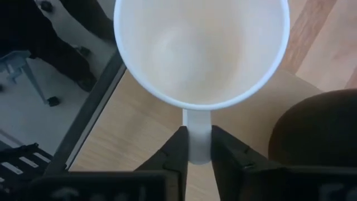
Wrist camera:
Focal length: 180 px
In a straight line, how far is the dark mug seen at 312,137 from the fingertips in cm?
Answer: 7.4
